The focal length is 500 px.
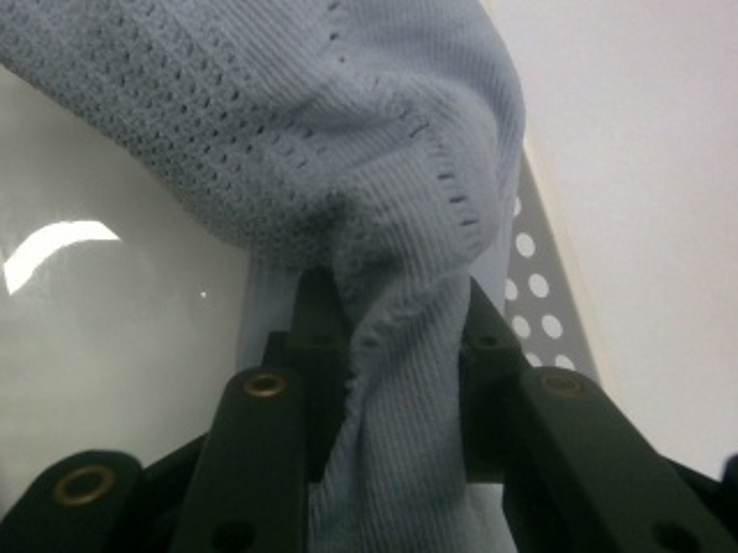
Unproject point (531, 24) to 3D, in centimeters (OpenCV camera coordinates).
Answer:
(8.9, -13.9, 28.0)

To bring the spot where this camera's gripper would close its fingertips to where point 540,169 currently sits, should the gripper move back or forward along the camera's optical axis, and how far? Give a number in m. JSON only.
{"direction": "forward", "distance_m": 0.055}

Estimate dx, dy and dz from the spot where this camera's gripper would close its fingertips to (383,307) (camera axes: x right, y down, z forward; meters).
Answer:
(0.000, -0.001, -0.029)

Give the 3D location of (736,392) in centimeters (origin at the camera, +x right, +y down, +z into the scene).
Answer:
(22.1, 7.0, 31.6)

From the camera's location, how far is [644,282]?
29.5cm

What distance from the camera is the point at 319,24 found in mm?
91

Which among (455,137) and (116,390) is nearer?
(455,137)

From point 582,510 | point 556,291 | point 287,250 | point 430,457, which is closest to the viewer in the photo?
point 582,510

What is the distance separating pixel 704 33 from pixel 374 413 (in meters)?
0.369

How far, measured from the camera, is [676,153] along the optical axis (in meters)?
0.312

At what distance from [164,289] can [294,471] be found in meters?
0.160

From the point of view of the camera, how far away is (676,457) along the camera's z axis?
0.294 meters

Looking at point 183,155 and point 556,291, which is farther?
point 556,291

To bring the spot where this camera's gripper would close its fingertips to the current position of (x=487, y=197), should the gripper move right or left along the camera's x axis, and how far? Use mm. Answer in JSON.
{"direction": "right", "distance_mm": 19}

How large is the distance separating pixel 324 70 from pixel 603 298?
0.797ft

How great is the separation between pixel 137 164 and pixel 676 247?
0.298m

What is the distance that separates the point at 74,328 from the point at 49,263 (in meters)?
0.027

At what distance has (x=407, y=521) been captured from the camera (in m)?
0.080

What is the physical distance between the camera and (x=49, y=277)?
0.599ft

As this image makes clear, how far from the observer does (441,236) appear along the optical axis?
0.275 feet

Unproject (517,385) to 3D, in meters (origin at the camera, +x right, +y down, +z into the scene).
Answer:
(0.022, 0.016, 0.075)

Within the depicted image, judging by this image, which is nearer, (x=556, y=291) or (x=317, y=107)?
(x=317, y=107)

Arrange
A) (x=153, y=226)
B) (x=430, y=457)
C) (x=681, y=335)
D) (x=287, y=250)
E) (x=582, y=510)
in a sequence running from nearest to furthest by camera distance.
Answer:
(x=582, y=510), (x=430, y=457), (x=287, y=250), (x=153, y=226), (x=681, y=335)

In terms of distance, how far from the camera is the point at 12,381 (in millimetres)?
175

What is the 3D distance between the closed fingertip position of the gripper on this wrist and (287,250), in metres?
0.025

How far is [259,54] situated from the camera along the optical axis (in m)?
0.086

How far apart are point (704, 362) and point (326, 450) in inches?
12.03
